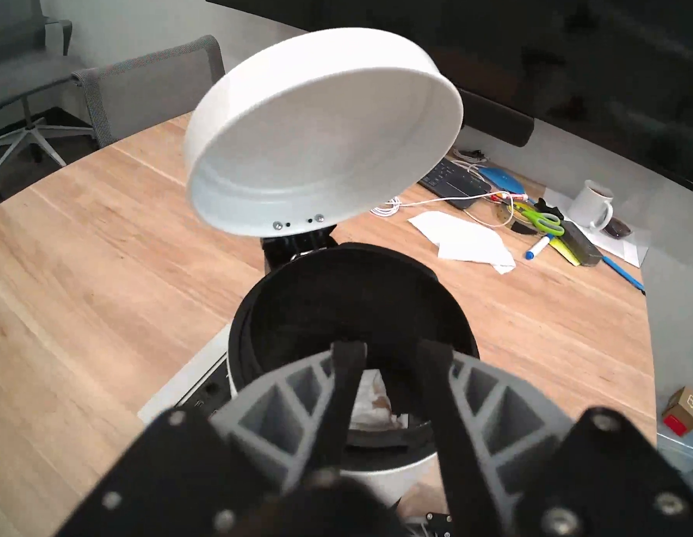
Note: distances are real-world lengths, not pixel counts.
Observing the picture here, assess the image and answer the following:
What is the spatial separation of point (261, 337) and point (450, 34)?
0.830 m

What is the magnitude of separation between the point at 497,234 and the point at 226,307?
1.690ft

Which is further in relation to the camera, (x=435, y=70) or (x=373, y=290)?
(x=373, y=290)

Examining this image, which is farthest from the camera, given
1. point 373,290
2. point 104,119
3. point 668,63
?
point 104,119

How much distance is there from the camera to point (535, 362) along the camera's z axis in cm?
55.2

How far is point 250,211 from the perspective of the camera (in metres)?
0.282

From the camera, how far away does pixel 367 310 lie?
312mm

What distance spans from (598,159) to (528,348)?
615mm

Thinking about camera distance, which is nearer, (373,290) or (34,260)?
(373,290)

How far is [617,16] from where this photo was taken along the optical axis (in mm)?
589

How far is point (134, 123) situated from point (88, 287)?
0.518 metres

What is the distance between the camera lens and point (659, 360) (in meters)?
1.098

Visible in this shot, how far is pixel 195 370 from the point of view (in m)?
0.466

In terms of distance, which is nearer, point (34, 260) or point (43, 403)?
point (43, 403)

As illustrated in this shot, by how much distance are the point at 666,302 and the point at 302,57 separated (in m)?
1.300

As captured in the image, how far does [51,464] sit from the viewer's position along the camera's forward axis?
0.355 m

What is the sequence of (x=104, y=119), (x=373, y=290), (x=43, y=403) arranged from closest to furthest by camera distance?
(x=373, y=290), (x=43, y=403), (x=104, y=119)

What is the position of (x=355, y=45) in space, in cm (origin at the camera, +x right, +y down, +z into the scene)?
(0.3, -9.8, 15.6)

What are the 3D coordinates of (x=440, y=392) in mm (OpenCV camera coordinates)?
(24, 33, 97)

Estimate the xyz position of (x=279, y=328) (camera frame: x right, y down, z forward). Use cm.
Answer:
(-5.0, 4.5, 28.4)

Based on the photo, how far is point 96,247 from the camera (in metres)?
0.577

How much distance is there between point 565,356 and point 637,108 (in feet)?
1.829

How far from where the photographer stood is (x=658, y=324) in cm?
102.7
